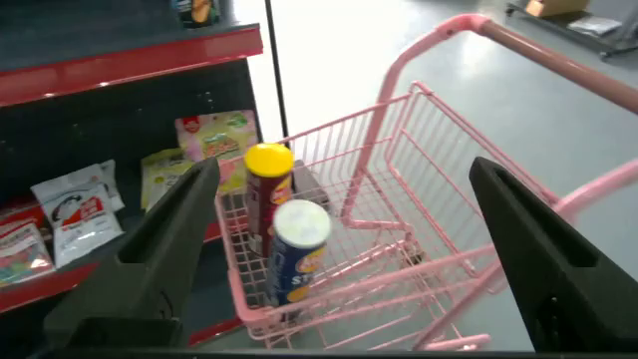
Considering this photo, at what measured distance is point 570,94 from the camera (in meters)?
2.003

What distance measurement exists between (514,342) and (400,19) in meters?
2.618

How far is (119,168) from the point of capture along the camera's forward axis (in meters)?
0.882

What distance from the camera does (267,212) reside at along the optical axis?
0.493 metres

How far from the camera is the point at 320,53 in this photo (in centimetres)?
240.0

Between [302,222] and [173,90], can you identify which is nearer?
[302,222]

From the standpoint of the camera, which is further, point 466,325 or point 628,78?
point 628,78

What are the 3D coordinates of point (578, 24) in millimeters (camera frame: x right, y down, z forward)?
(1975, -1175, 2419)

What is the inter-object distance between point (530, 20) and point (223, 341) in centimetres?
326.2

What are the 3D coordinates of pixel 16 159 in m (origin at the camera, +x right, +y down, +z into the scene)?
(-0.715, -0.057, 0.804)

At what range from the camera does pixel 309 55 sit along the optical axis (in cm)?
237.3

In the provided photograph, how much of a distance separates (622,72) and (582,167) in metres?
1.135

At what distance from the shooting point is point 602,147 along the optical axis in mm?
1689

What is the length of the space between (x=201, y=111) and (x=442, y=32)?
619 millimetres

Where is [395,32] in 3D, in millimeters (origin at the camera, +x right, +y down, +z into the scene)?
(667, -1215, 2655)

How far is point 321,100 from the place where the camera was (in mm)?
2046

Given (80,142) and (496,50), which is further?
(496,50)

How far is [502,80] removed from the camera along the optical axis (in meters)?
2.127

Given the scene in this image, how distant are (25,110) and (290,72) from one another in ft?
5.427

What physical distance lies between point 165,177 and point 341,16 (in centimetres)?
248.0

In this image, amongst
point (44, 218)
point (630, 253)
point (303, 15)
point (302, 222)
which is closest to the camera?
point (302, 222)

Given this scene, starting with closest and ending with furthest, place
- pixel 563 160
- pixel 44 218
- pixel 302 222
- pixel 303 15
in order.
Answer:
pixel 302 222 → pixel 44 218 → pixel 563 160 → pixel 303 15

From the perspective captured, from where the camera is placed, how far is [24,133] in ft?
2.552
